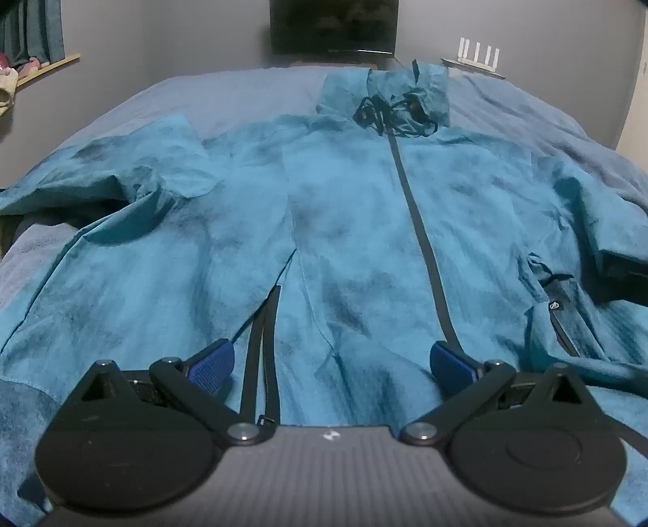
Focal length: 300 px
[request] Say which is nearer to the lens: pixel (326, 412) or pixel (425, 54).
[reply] Pixel (326, 412).
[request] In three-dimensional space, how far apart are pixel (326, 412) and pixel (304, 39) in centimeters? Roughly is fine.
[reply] 202 cm.
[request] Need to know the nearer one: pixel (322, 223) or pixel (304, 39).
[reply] Pixel (322, 223).
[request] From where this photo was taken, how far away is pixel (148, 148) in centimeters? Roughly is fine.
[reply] 35 cm.
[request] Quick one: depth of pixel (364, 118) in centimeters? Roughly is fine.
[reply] 52 cm.
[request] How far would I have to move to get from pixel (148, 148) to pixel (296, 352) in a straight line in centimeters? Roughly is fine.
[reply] 35 cm.
